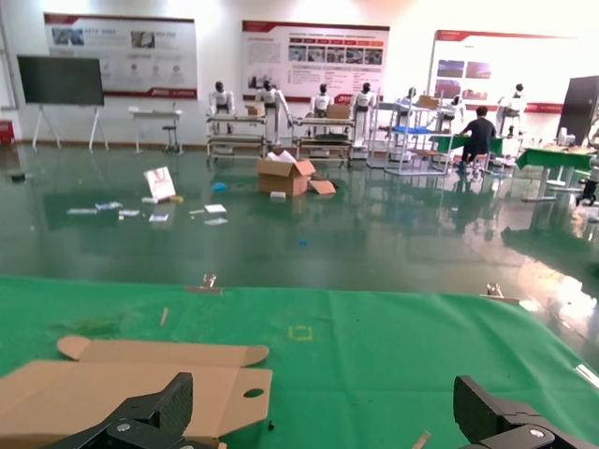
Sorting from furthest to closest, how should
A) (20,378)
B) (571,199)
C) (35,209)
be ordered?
(571,199) → (35,209) → (20,378)

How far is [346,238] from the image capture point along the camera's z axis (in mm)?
3336

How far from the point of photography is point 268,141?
6.771 metres

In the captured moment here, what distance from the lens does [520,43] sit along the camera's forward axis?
591.0 centimetres

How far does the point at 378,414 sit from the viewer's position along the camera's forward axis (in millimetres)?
448

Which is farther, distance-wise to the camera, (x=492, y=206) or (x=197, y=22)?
(x=197, y=22)

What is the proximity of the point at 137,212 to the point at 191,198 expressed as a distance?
728 millimetres

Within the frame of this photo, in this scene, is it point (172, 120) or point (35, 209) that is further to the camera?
point (172, 120)

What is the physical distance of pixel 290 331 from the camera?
0.610 meters

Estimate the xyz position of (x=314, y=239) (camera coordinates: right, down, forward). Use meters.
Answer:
(0.110, 0.116, 3.243)

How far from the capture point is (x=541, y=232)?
3867 millimetres

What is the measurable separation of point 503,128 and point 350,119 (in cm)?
262.4

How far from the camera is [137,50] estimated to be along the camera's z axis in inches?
227.64

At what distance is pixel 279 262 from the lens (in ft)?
9.025

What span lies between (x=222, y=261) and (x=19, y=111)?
5649 mm

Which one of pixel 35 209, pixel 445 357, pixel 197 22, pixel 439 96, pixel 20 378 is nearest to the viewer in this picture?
pixel 20 378

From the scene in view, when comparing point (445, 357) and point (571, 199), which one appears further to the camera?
point (571, 199)

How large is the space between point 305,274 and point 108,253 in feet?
4.748

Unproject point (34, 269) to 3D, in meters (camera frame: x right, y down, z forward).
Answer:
(-1.734, 0.280, 2.351)

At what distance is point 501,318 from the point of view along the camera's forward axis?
0.662 m

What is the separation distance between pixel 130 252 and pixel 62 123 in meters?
4.816

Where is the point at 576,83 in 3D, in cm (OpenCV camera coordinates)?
(434.8, -226.9, 574.2)

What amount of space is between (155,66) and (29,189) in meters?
2.866
